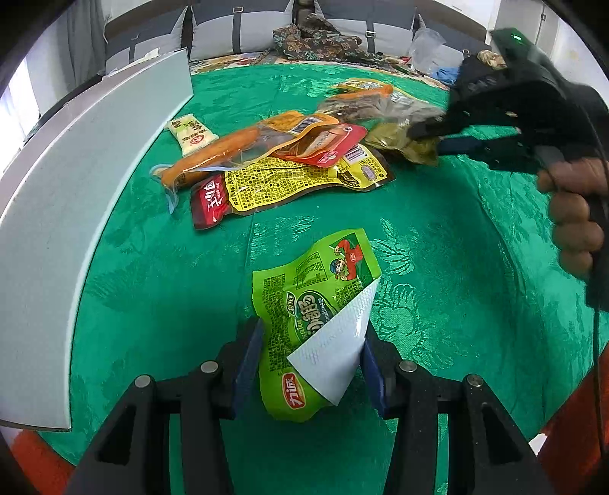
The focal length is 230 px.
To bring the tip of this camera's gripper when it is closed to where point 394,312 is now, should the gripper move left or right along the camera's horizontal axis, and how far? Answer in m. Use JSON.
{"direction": "right", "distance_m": 0.053}

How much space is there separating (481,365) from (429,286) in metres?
0.070

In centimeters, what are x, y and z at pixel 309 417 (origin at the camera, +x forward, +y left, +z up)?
(9.7, -0.1, -7.6)

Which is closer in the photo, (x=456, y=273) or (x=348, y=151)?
(x=456, y=273)

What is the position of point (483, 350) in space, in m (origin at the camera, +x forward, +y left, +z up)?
(0.119, -0.121, -0.062)

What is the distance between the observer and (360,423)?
0.329ft

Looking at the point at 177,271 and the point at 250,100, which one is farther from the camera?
the point at 250,100

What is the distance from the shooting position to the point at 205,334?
0.120m

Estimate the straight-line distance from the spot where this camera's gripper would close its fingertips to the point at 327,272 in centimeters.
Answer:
3.3

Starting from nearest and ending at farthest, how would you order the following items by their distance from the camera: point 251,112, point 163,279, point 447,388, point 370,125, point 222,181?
point 447,388 → point 163,279 → point 222,181 → point 370,125 → point 251,112

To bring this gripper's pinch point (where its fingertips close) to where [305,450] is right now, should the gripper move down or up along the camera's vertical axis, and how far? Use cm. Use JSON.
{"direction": "down", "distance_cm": 6.3}

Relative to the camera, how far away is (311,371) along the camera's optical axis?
0.310ft

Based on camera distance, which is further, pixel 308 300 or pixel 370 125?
pixel 370 125

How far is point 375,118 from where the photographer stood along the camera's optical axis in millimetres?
192

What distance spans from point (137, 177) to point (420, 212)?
10.75 inches

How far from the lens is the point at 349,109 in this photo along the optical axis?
199 millimetres

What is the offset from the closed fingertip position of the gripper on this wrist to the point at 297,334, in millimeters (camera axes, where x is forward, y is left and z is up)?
(-21, 4, -1)

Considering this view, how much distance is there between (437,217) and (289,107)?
22.8cm

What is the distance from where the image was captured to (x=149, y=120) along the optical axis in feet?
0.655

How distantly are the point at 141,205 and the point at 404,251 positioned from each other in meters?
0.219

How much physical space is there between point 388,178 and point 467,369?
0.518 feet

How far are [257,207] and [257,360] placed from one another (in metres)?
0.107

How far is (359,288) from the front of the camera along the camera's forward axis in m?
0.114

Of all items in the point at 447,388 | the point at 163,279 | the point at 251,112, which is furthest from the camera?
the point at 251,112

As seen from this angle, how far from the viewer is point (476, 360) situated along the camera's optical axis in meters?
0.116

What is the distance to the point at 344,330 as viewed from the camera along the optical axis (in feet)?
0.321

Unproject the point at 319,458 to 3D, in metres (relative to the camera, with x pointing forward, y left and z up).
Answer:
(0.090, -0.007, -0.103)
